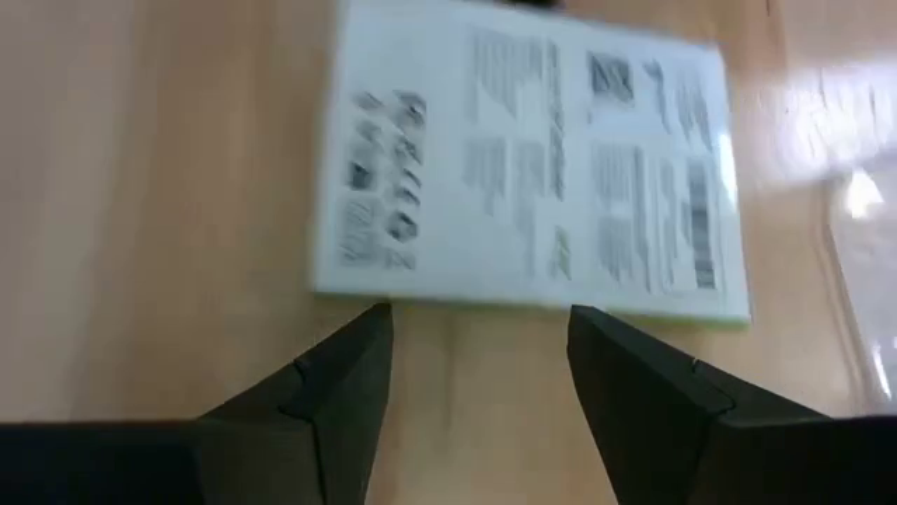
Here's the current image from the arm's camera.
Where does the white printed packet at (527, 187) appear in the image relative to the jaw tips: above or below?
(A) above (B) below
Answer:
A
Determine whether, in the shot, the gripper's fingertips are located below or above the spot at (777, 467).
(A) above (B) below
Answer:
A
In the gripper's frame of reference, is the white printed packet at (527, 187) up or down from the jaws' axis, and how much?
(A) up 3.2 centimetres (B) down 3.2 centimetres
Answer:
A
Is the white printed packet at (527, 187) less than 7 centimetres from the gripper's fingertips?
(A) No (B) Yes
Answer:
B
